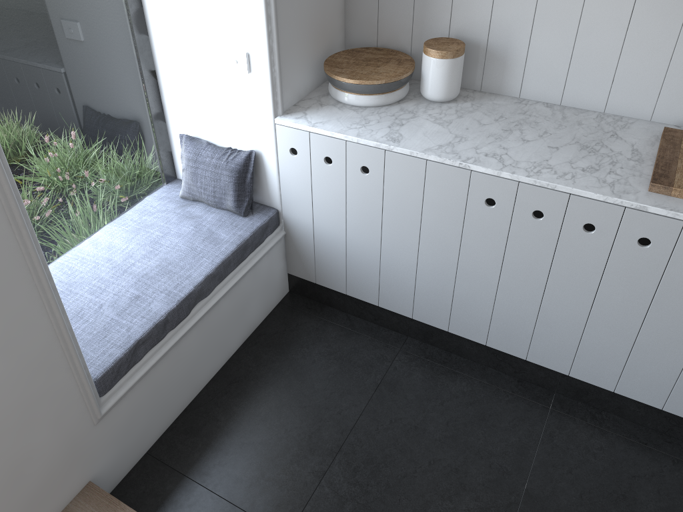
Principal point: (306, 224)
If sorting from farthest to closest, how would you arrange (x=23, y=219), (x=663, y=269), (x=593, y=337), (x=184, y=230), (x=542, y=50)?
(x=184, y=230)
(x=542, y=50)
(x=593, y=337)
(x=663, y=269)
(x=23, y=219)

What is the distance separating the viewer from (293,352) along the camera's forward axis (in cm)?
246

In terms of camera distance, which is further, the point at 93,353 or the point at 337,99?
the point at 337,99

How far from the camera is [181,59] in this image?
7.65ft

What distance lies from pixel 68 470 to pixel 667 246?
189 centimetres

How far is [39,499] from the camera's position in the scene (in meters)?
1.71

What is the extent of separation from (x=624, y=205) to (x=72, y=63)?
1871mm

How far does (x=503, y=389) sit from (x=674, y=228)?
0.90 meters

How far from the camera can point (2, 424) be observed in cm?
151

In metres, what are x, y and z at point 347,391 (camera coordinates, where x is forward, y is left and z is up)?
(2.29, -0.16, -0.65)

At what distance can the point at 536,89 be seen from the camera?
7.34 ft

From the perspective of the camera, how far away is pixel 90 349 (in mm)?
1894

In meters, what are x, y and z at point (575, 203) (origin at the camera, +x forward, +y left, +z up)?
(1.79, -0.81, 0.07)

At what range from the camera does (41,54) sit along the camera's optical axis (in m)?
1.98

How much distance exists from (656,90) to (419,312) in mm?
1162

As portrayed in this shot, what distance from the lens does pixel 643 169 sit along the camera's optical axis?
184 centimetres

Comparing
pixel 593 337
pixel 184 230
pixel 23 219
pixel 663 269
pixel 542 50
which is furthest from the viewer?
pixel 184 230

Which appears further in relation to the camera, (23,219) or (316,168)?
(316,168)

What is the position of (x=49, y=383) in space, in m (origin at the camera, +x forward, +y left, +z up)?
(1.61, 0.71, -0.44)

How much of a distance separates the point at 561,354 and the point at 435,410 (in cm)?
50

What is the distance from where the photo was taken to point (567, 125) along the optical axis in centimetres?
209

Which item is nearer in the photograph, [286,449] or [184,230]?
[286,449]

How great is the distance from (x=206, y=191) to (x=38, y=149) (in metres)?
0.67
